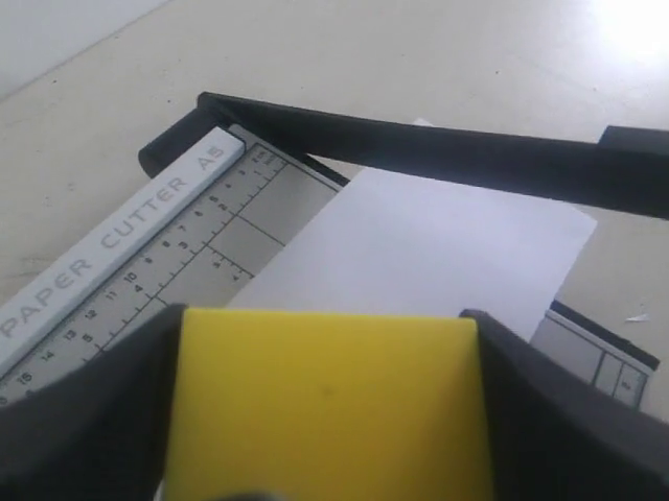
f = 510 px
In the real scene, the cube at 329,408 and the surface at 390,151 are separated by 0.146 m, point to point.
The distance from the camera to the cube at 329,408 is 0.094 m.
The range from the camera to the paper at 418,252 is 0.234 m.
A straight line from the surface at 463,62 to the paper at 418,252 would be 0.198 m long.
Between the surface at 390,151 and the surface at 386,74, the one that lies farther from the camera is the surface at 386,74.
Straight-line distance, the surface at 293,340 to the surface at 543,18: 0.403 m.
